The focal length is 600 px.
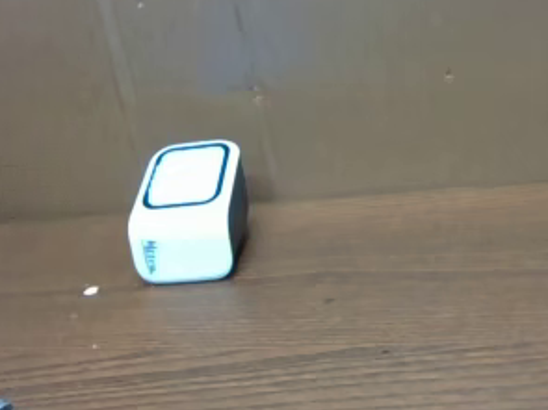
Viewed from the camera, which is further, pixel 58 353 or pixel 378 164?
pixel 378 164

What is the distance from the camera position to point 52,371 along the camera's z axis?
44.8 centimetres

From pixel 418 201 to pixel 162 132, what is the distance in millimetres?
284

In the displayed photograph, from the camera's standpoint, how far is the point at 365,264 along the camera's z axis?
1.664ft

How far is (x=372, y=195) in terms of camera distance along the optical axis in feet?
2.079

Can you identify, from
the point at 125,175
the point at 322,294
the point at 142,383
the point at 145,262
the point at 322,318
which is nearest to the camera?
the point at 142,383

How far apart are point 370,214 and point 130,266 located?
237 mm

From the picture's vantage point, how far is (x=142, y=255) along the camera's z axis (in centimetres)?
52.7

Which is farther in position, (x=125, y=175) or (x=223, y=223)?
(x=125, y=175)

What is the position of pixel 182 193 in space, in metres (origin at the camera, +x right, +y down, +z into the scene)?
(-0.079, -0.009, 0.536)

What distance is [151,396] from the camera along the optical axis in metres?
0.403

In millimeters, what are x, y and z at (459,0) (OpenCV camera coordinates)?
(170, -186, 541)

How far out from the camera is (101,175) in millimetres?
703

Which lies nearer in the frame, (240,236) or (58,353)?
(58,353)

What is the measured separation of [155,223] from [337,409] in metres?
0.236

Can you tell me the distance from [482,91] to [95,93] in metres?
0.401

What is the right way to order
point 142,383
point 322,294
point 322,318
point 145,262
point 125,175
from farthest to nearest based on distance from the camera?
point 125,175 > point 145,262 > point 322,294 > point 322,318 > point 142,383

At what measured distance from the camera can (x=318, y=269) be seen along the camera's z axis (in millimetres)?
515

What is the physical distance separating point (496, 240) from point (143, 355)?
30.2 centimetres

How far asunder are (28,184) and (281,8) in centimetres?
37.2

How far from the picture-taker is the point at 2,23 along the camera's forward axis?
650 mm

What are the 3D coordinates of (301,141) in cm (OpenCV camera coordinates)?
(3.0, -6.6, 63.2)

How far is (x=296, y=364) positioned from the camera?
15.96 inches
